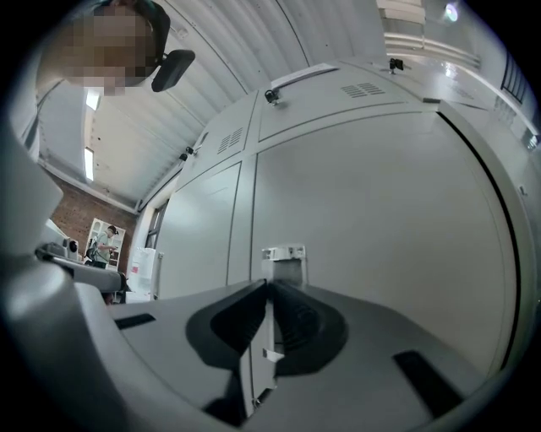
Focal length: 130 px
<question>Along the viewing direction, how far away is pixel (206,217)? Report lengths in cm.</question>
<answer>Maybe 18.8 centimeters.</answer>
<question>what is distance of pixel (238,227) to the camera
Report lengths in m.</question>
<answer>Depth: 0.148 meters.</answer>
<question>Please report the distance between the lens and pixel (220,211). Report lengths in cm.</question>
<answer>The depth is 17.6 centimeters.</answer>
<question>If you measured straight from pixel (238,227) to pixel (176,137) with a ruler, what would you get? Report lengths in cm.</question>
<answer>Roughly 228.9 centimeters.</answer>
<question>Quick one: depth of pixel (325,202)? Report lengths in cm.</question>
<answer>Approximately 11.0 centimeters.</answer>
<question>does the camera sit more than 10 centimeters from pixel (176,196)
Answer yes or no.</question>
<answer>yes</answer>
